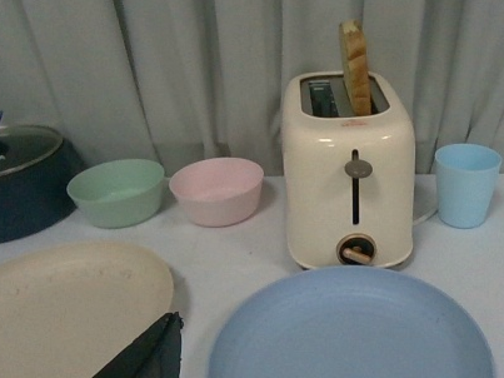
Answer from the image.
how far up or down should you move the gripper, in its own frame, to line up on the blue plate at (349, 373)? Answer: The gripper should go 25.7 cm down.
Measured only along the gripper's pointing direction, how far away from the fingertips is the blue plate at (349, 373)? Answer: About 21.0 cm, forward only.
